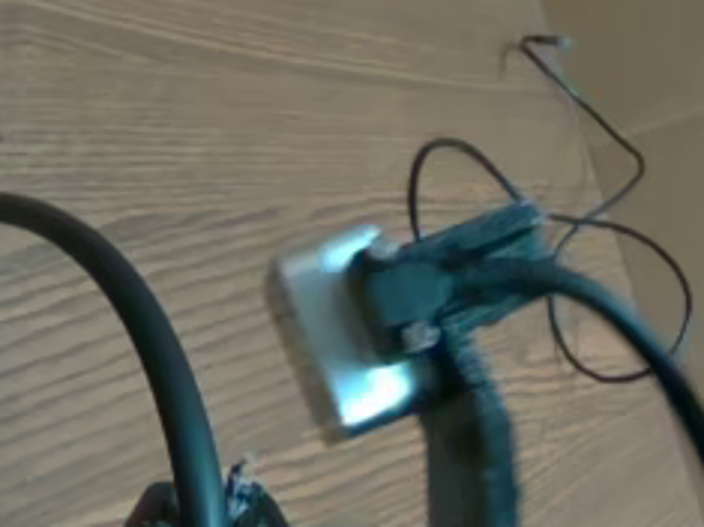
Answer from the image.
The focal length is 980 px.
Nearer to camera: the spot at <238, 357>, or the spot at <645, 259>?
spot at <238, 357>
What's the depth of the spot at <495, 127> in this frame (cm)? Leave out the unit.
79.2
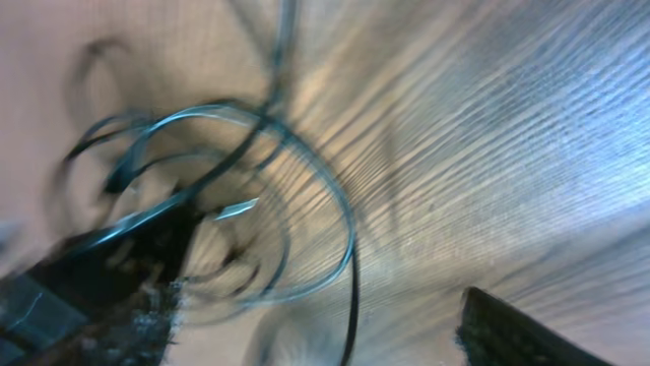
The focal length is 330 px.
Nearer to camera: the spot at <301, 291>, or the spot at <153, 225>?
spot at <153, 225>
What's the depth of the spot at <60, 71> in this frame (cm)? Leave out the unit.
24.8
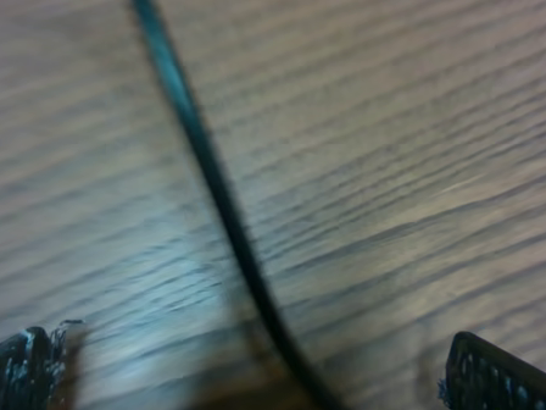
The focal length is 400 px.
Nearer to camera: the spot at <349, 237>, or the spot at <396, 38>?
spot at <349, 237>
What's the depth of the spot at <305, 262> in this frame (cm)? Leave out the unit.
12.2
